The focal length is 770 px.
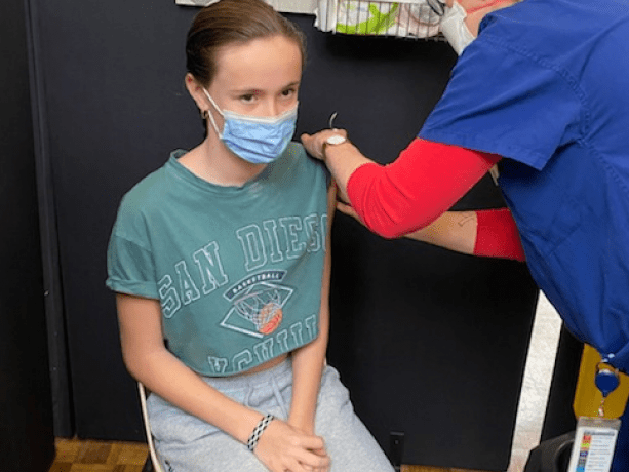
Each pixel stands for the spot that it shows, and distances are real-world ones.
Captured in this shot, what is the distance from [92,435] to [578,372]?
133 centimetres

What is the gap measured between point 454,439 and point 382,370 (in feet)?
1.02

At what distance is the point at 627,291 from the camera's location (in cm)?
104

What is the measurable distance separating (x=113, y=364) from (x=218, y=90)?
3.45 ft

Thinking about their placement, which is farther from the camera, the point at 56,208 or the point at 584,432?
the point at 56,208

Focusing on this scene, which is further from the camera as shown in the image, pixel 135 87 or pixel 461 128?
pixel 135 87

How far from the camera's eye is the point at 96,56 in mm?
1694

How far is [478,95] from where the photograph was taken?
102 centimetres

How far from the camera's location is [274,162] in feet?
4.58

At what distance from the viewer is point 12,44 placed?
163 cm

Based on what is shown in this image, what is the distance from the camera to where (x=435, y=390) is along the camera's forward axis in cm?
203

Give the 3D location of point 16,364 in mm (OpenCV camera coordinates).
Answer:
(-699, 303, 1814)

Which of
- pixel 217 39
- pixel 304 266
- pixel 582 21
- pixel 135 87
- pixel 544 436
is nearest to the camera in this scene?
pixel 582 21

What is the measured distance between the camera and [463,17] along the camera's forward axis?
118 centimetres

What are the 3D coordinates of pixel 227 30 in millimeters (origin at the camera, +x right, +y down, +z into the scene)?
(-136, -320, 1195)

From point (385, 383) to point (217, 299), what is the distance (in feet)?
2.70

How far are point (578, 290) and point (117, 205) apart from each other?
3.77ft

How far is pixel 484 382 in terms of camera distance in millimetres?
2007

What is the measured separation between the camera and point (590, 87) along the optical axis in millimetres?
981

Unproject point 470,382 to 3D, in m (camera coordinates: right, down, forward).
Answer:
(0.41, 0.38, 2.01)

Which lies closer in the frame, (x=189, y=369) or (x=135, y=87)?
(x=189, y=369)

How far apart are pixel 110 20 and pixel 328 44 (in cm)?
47

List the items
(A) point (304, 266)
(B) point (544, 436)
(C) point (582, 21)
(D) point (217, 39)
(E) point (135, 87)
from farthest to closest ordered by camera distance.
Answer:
(B) point (544, 436)
(E) point (135, 87)
(A) point (304, 266)
(D) point (217, 39)
(C) point (582, 21)
